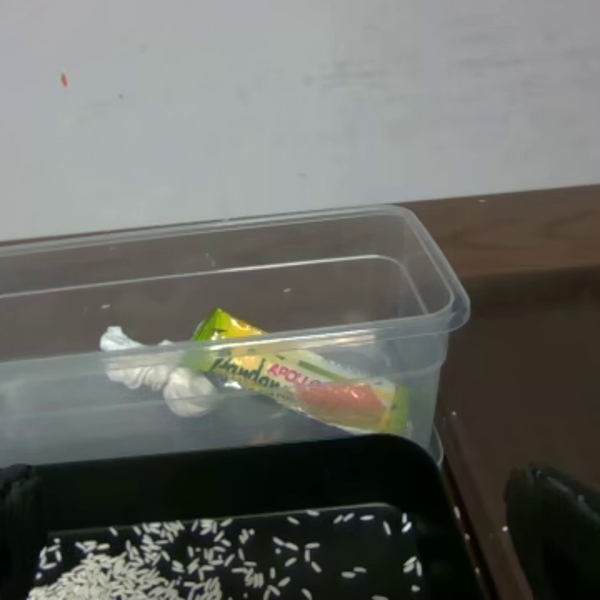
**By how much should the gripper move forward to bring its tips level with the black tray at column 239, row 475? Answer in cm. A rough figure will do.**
Still 14 cm.

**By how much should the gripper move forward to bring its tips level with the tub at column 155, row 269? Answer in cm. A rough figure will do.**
Still 26 cm.

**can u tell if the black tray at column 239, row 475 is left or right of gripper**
Left, as far as I can tell.

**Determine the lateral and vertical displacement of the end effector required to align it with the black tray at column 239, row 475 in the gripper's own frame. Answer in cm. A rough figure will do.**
Move the gripper 2 cm left and 13 cm down.

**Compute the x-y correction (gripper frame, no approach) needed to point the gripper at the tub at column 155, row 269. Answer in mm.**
The in-plane displacement from the gripper axis to the tub at column 155, row 269 amounts to 77 mm left and 67 mm down.

